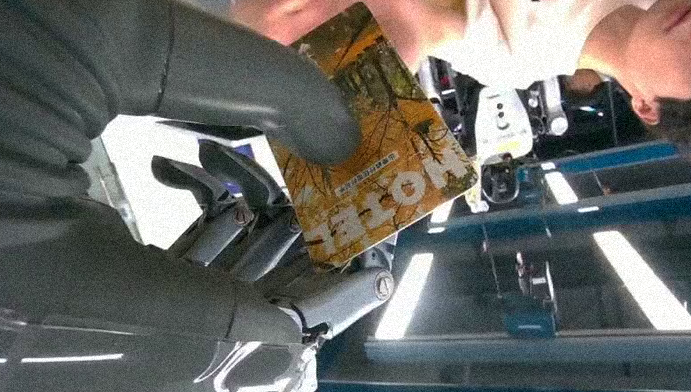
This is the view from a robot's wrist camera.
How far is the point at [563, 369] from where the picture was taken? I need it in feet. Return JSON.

{"value_ft": 6.9}

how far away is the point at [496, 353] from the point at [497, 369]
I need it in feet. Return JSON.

{"value_ft": 0.3}

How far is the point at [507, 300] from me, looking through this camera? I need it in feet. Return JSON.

{"value_ft": 6.7}

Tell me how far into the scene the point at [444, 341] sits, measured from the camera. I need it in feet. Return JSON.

{"value_ft": 7.6}

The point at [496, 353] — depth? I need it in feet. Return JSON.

{"value_ft": 7.2}

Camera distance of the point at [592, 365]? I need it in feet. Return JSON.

{"value_ft": 6.7}

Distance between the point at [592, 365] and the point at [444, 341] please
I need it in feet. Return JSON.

{"value_ft": 2.6}

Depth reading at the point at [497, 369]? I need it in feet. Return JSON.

{"value_ft": 7.3}

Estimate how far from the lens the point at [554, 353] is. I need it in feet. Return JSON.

{"value_ft": 6.8}

